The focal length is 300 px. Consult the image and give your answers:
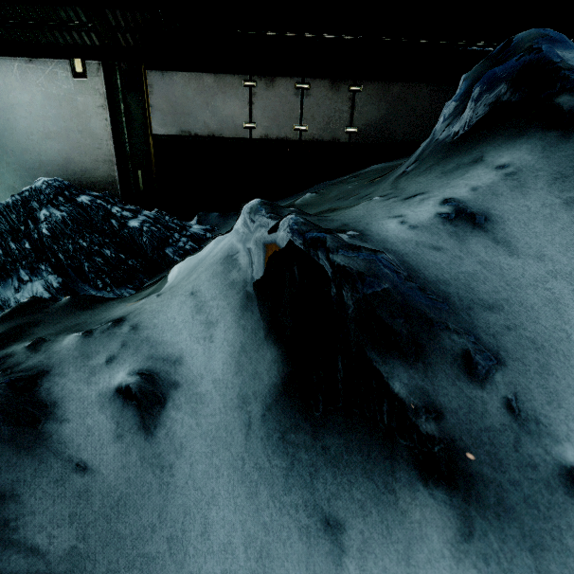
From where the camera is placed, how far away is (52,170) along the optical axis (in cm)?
334

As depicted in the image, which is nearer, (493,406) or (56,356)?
(493,406)

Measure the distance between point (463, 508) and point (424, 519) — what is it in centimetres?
10

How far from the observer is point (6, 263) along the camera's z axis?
97.2 inches

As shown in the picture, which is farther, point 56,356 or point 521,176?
point 56,356

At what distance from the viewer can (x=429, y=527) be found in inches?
29.9

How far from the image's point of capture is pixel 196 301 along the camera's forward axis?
143 centimetres

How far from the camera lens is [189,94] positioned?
3.11m

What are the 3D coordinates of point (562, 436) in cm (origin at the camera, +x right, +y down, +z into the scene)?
(68, 37, 74)

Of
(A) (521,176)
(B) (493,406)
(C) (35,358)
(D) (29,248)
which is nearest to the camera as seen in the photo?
(B) (493,406)

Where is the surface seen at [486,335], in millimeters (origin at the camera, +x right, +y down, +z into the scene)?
(582, 143, 884)

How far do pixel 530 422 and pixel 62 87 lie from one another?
4.38 metres

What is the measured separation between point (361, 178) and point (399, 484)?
2710 millimetres

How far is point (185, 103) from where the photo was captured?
313cm

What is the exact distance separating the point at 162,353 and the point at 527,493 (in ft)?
4.10

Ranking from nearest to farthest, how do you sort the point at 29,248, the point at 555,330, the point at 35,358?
the point at 555,330, the point at 35,358, the point at 29,248

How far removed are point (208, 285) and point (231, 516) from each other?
3.01 feet

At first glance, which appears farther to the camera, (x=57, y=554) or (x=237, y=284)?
(x=237, y=284)

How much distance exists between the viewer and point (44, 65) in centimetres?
302

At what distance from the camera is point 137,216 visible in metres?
2.70

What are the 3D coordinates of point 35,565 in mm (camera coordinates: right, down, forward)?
(-717, 793, 850)

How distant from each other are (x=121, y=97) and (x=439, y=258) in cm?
353

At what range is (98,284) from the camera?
229cm
